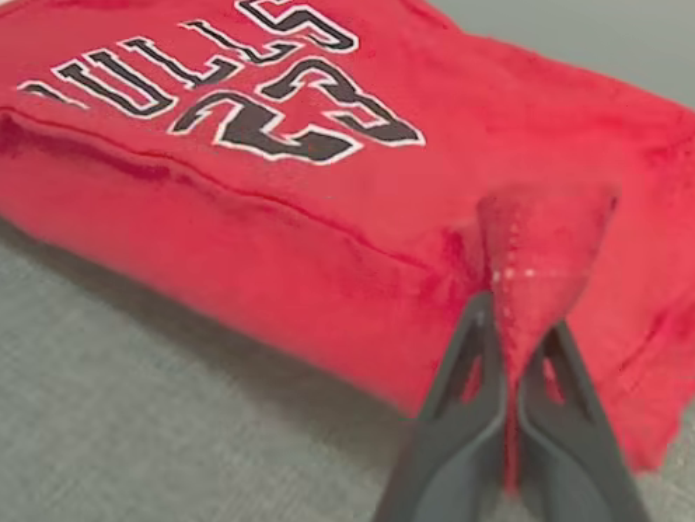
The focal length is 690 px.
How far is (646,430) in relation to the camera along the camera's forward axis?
0.630 ft

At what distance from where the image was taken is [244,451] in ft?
0.700

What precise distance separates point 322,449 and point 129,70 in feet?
0.647

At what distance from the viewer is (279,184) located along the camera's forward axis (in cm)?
25.0

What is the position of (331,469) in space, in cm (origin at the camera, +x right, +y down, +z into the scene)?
(-0.4, 6.0, 20.6)

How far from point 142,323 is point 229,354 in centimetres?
3.4

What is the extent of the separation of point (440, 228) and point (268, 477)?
93 millimetres

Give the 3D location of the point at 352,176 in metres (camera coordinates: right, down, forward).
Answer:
(0.002, -0.031, 0.256)

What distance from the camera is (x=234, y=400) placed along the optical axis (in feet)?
0.737

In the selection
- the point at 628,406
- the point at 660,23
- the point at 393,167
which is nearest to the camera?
the point at 628,406

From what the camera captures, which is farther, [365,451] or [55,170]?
[55,170]

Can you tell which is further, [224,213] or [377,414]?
[224,213]

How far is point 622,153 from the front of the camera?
279 millimetres

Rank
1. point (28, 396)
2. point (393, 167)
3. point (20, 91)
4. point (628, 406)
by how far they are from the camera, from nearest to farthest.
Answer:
point (628, 406), point (28, 396), point (393, 167), point (20, 91)

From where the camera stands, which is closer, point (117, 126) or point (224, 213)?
point (224, 213)

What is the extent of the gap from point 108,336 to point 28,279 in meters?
0.043

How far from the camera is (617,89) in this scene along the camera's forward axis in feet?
1.006

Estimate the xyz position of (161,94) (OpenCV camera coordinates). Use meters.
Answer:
(-0.076, -0.070, 0.306)

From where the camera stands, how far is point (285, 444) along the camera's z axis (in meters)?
0.213

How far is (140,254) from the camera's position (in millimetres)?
251

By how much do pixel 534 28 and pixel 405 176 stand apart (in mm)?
343

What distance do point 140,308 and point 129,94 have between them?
0.103 meters

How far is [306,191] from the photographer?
0.811ft
